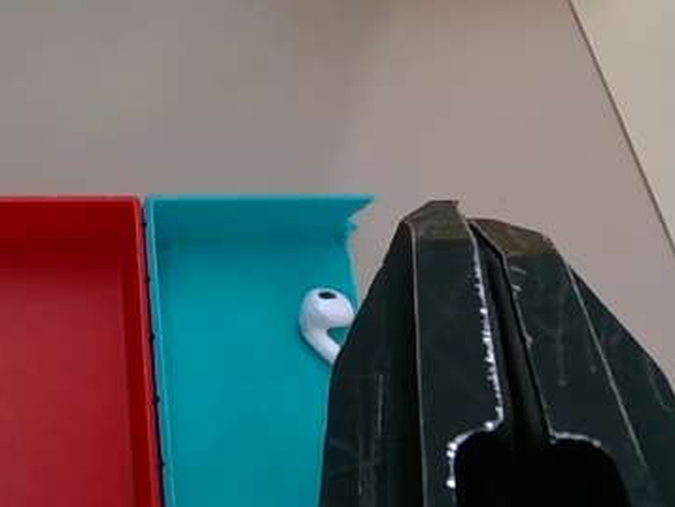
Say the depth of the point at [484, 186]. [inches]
About 11.7 in
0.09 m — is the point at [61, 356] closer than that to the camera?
No
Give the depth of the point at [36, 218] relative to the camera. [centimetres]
About 20.8 cm
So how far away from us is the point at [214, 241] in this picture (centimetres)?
About 24.1 cm
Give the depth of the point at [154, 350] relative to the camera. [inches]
About 8.0 in
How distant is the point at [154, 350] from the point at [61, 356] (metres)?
About 0.036 m
